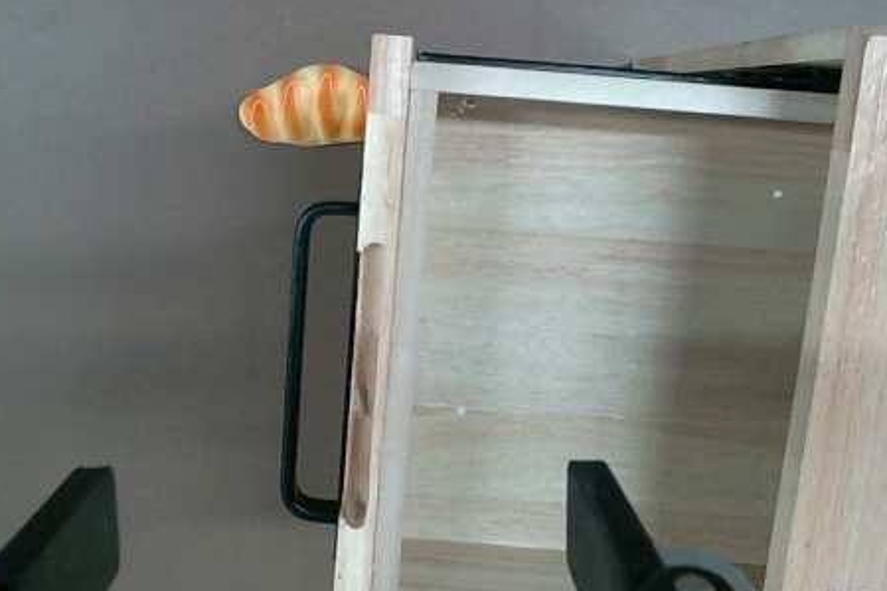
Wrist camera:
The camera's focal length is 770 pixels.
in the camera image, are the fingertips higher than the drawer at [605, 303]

No.

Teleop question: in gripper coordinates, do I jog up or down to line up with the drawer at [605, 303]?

Down.

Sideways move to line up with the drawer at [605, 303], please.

Right by 13.3 centimetres.

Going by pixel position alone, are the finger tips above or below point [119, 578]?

Above.

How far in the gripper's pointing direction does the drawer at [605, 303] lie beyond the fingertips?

Approximately 26.1 centimetres.

